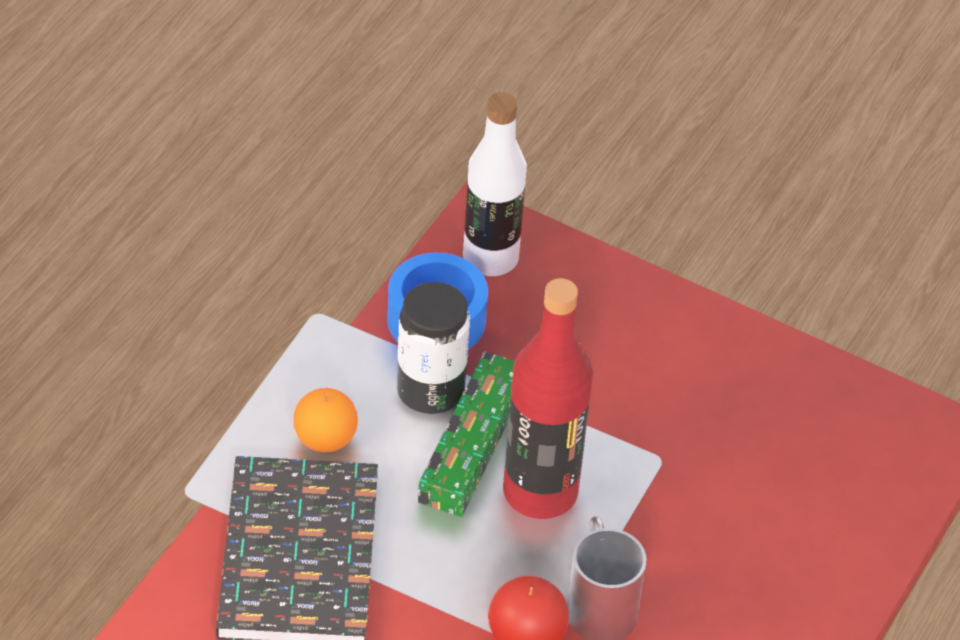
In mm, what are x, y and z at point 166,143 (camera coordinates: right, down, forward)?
(-477, -268, 4448)

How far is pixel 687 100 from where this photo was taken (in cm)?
456.1

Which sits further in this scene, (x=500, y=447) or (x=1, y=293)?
(x=1, y=293)

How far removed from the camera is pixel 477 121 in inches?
177.55

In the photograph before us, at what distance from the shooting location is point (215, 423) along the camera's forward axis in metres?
4.100

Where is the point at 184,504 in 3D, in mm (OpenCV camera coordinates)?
(-405, 253, 4006)

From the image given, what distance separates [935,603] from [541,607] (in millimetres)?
1335

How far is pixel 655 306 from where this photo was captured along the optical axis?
3.094m

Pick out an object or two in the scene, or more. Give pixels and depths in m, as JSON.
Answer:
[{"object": "bottle", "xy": [495, 192], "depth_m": 3.012}, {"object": "jar", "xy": [433, 347], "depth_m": 2.897}]

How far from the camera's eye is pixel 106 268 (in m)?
4.278

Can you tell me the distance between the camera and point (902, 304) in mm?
4306

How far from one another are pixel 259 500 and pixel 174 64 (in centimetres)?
179.5

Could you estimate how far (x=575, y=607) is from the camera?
279.2 cm

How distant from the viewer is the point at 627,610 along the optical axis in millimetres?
2780

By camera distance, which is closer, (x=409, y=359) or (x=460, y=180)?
(x=409, y=359)

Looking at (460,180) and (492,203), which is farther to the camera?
(460,180)

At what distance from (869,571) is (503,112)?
1.919ft

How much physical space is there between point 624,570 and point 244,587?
1.201 feet
